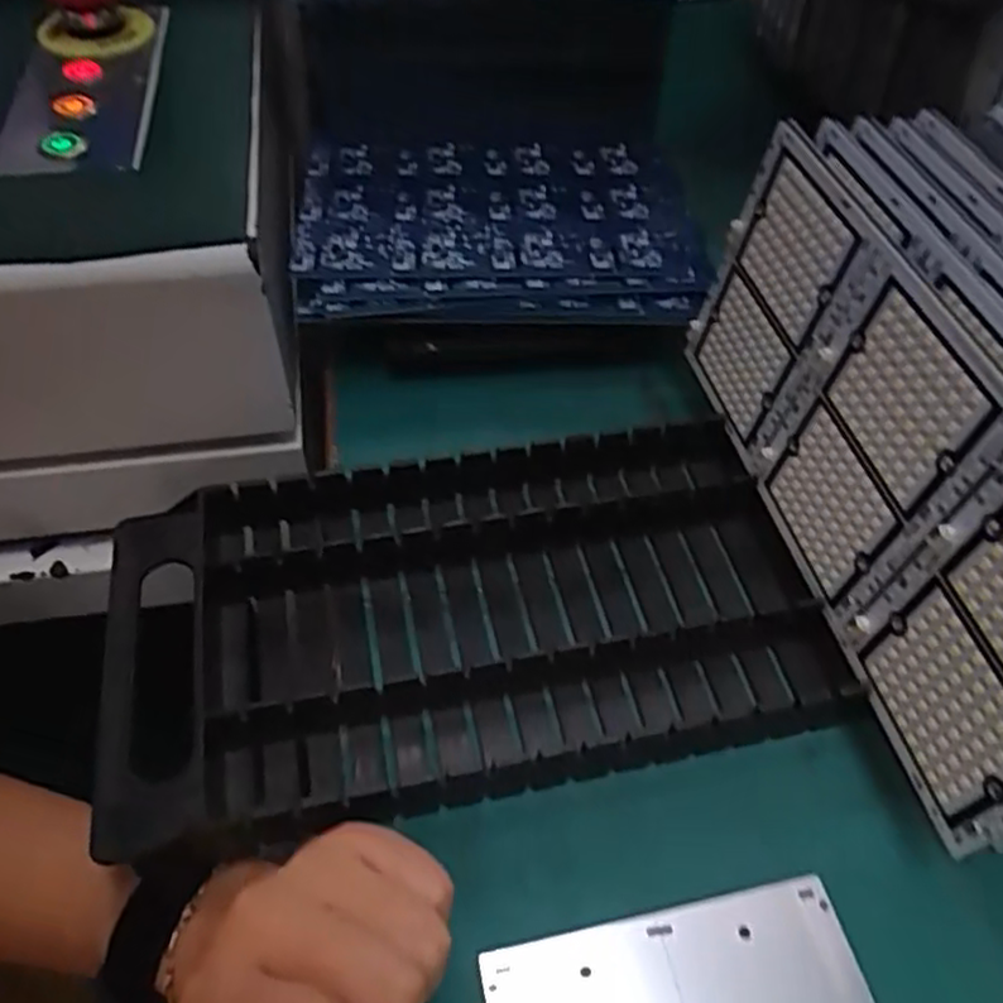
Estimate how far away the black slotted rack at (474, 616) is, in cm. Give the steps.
Endpoints: (95, 750), (830, 630)
Physical size ≈ 29.0 cm
Size in pixels = sqrt((830 - 95)^2 + (750 - 630)^2) = 745 px
Focal length ≈ 830 px
Distance from the camera = focal length * physical size / size in pixels = 830 * 29.0 / 745 = 32.3 cm
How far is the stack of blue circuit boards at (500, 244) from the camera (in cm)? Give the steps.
Endpoints: (294, 231), (700, 234)
Physical size ≈ 21.2 cm
Size in pixels = sqrt((700 - 294)^2 + (234 - 231)^2) = 406 px
Distance from the camera = focal length * physical size / size in pixels = 830 * 21.2 / 406 = 43.3 cm
